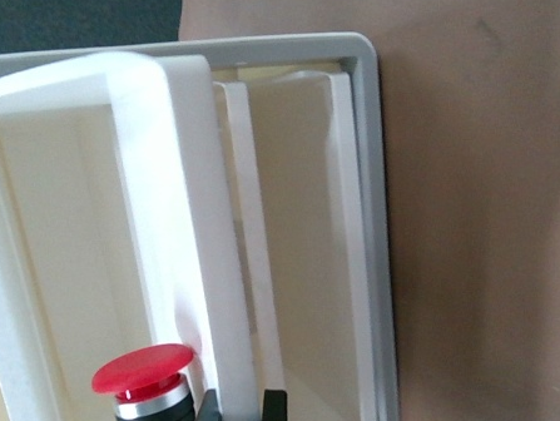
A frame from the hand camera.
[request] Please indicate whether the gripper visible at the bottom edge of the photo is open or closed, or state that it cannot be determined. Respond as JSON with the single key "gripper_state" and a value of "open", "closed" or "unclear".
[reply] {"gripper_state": "unclear"}
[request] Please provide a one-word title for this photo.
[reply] Containers
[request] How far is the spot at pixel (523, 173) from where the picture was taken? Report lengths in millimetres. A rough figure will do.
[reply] 211 millimetres
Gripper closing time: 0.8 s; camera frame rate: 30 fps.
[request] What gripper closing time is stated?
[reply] 0.8 s
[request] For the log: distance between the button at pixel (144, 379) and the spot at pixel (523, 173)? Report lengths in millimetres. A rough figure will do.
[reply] 175 millimetres
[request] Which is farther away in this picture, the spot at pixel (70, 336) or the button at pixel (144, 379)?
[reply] the spot at pixel (70, 336)
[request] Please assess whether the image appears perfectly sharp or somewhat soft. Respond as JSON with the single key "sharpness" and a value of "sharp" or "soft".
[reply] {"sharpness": "soft"}
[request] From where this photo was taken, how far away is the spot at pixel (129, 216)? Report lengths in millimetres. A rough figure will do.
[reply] 259 millimetres
